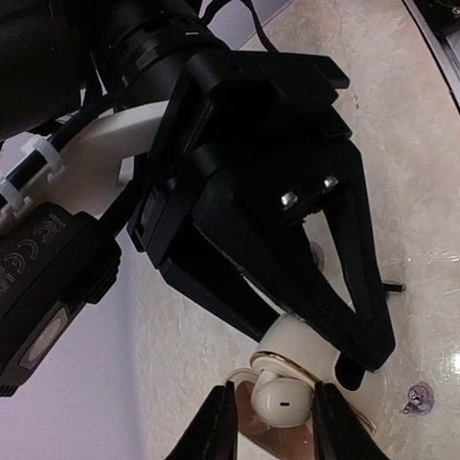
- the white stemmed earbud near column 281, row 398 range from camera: 9 centimeters.
